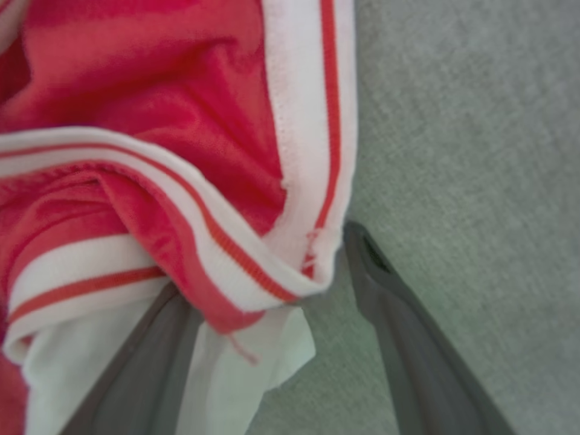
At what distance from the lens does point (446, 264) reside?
90 mm

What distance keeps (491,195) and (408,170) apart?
2.6 centimetres

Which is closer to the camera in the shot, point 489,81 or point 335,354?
point 489,81

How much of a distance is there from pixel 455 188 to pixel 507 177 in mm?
15

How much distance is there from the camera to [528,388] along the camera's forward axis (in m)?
0.106

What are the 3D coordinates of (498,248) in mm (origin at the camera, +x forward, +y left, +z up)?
(89, -63, -9)

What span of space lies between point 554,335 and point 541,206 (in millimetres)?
49

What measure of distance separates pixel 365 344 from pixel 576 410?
0.308 feet

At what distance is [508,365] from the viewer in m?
0.103

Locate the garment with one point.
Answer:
(137,150)

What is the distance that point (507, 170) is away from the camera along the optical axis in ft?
0.270

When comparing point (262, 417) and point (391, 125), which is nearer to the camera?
point (391, 125)

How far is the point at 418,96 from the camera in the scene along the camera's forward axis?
0.076m

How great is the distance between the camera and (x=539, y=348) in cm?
10.1

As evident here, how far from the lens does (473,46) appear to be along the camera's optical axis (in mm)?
73

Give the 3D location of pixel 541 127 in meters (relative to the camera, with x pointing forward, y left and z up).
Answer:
(0.079, -0.069, 0.024)

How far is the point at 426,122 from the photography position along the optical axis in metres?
0.078
